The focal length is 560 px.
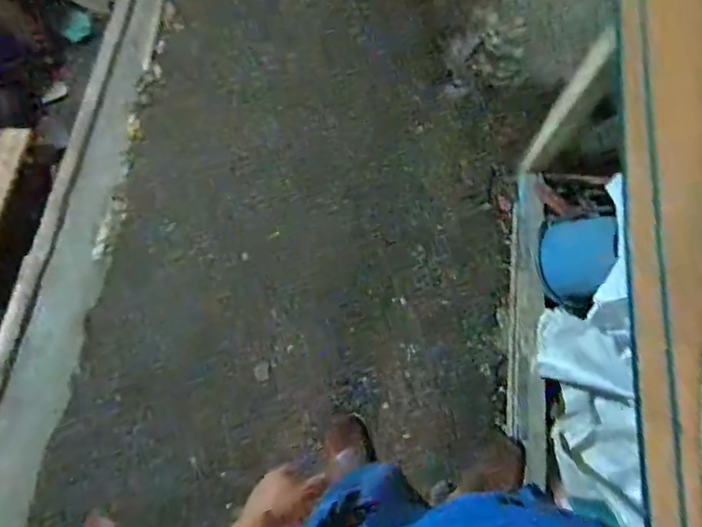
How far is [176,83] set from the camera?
5.937ft

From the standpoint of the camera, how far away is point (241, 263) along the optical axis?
1550 millimetres

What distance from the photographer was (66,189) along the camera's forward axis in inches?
66.91

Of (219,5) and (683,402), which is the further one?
(219,5)

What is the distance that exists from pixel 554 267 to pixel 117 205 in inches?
49.34

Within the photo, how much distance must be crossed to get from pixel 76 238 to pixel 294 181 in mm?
619

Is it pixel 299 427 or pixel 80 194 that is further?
pixel 80 194

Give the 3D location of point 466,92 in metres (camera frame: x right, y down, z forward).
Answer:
(0.340, -0.502, 1.570)

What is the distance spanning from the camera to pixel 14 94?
64.31 inches

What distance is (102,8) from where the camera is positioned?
175.2 centimetres

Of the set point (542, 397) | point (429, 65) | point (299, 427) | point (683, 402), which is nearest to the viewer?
point (683, 402)

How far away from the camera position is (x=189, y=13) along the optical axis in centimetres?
179.9

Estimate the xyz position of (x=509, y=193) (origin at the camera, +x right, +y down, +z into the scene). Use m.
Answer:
(0.421, -0.187, 1.419)

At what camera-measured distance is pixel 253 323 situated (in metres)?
1.489

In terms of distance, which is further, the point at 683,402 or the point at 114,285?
the point at 114,285

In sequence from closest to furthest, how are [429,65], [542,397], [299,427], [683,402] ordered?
[683,402], [542,397], [299,427], [429,65]

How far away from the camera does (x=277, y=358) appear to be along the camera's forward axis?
58.04 inches

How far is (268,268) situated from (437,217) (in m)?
0.479

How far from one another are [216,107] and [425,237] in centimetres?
80.4

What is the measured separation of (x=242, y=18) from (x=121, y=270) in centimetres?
86.5

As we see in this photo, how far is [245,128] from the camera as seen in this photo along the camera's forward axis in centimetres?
175.2

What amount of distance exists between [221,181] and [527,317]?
969mm

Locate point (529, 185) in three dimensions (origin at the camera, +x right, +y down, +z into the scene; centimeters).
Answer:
(45.9, -20.2, 137.1)
